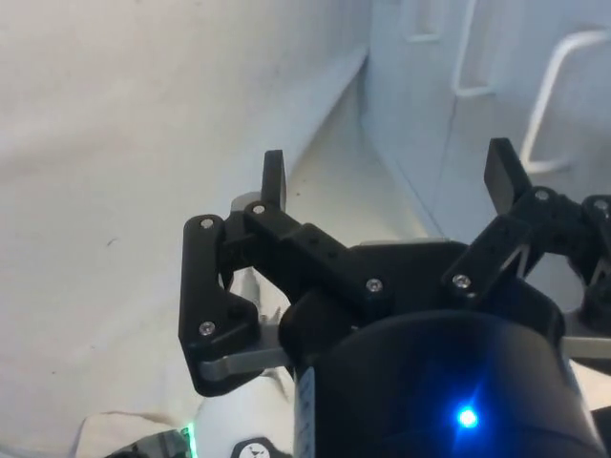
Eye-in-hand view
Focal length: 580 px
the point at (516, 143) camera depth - 317 mm
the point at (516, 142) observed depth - 316 mm
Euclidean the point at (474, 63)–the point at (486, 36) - 18 mm
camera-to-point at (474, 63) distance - 343 mm
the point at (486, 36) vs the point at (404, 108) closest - the point at (486, 36)
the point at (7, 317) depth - 643 mm
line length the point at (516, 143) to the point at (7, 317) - 567 mm
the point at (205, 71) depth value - 509 mm
